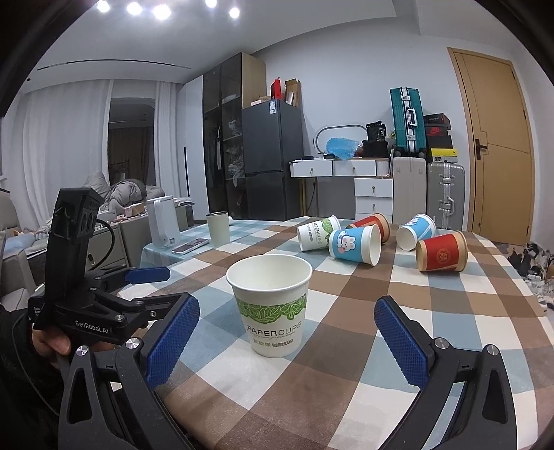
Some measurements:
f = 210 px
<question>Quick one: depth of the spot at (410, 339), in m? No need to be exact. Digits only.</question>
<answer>0.07</answer>
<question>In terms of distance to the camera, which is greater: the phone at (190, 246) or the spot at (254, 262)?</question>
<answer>phone at (190, 246)</answer>
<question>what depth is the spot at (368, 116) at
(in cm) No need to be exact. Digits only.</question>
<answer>190</answer>
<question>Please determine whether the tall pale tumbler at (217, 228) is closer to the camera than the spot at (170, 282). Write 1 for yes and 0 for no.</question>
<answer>0</answer>
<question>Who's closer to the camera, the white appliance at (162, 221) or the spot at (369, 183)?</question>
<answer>white appliance at (162, 221)</answer>
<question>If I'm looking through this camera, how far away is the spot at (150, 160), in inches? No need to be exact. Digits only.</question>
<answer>141</answer>
